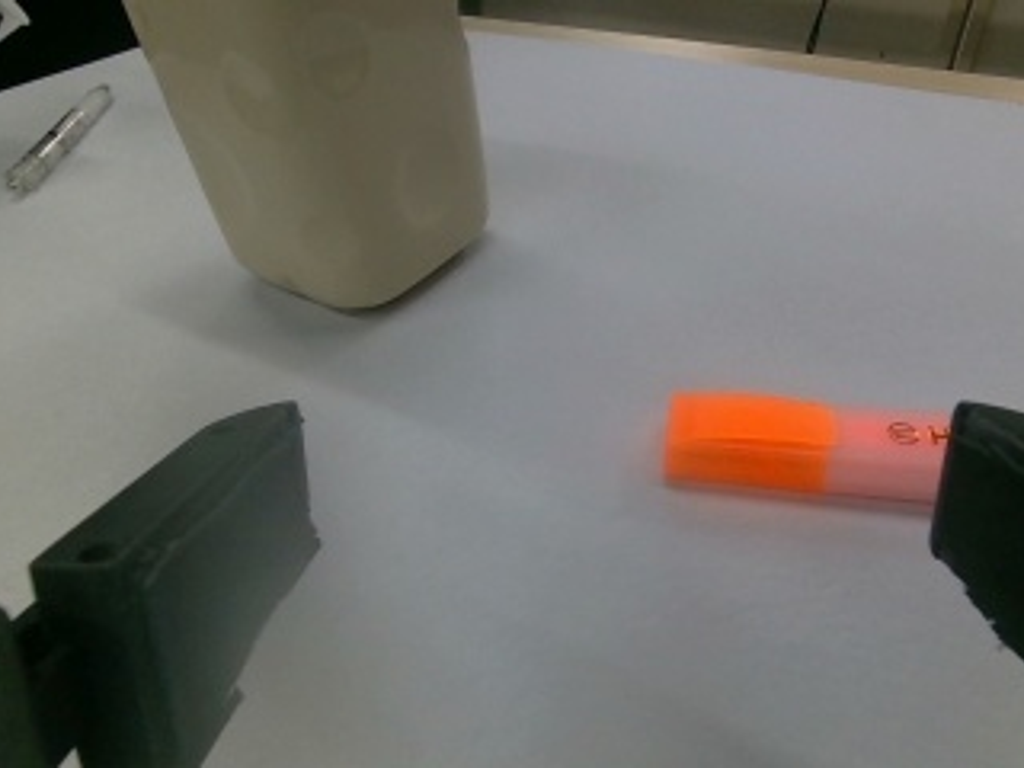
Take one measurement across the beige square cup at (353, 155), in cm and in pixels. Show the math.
Real size ~ 9.4 cm
Edges: (190, 155), (481, 155)
Size in the image = 481 - 190 = 291 px
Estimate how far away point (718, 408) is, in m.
0.178
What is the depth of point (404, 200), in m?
0.223
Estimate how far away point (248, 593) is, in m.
0.076
